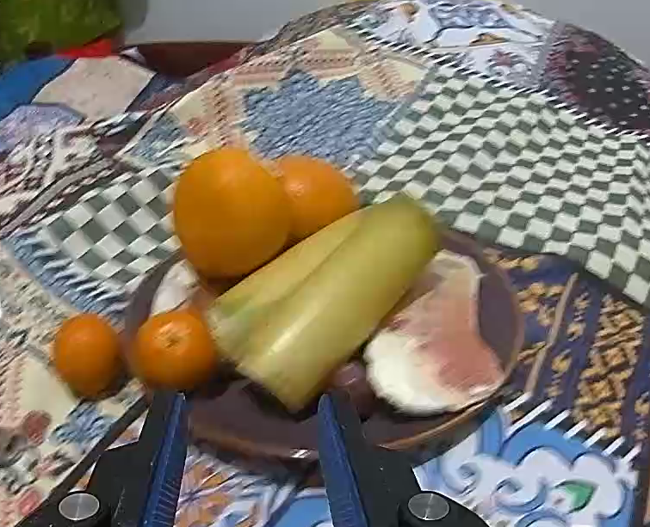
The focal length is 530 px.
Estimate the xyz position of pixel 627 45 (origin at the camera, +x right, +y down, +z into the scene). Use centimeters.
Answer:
(79.2, -55.2, 112.7)

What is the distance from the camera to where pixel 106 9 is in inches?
58.26

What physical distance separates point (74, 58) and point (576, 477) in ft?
3.599

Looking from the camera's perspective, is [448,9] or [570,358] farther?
[448,9]

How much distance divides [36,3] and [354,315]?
1.514 meters

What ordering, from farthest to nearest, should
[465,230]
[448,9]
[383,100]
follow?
[448,9]
[383,100]
[465,230]

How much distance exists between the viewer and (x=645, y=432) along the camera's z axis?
20.7cm

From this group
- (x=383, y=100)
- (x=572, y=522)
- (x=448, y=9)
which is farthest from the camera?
(x=448, y=9)

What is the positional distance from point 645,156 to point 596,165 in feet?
0.187

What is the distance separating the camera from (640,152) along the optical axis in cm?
37.8

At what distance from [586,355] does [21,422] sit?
27.3 cm

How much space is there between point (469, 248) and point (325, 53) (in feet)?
0.879

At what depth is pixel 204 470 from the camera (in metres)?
0.201

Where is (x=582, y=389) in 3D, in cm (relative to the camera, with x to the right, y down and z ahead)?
(12.2, 5.7, 22.4)

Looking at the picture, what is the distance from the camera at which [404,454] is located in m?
0.202

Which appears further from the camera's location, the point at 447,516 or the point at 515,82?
the point at 515,82

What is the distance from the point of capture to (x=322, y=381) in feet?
0.673

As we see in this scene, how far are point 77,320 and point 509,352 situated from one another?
0.194 metres

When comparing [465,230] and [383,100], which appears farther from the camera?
[383,100]

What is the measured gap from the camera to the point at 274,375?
196 millimetres

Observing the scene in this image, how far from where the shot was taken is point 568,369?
0.231 m

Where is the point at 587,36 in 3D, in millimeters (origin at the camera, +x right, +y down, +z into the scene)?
(301, -250, 506)

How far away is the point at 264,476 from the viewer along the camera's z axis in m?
0.200
